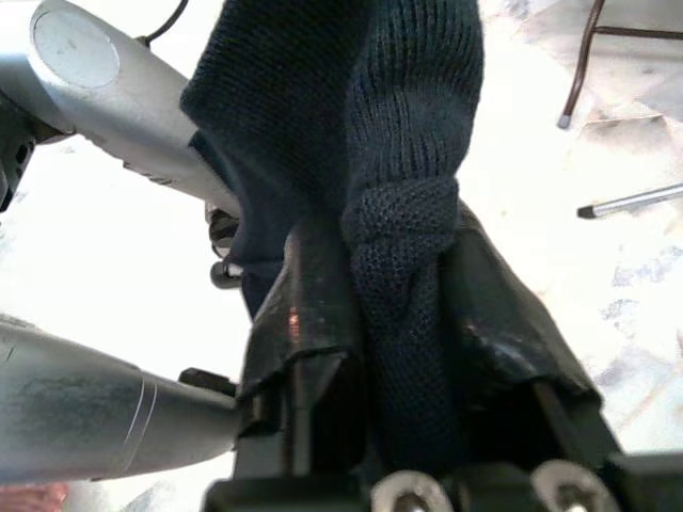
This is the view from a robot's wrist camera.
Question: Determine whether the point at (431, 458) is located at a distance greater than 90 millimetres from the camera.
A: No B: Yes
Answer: A

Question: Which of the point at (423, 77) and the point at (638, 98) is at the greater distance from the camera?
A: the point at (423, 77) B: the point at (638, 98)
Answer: B

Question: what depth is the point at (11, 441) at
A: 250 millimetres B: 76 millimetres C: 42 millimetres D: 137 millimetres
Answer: A

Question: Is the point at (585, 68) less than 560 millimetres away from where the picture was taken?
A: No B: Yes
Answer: A

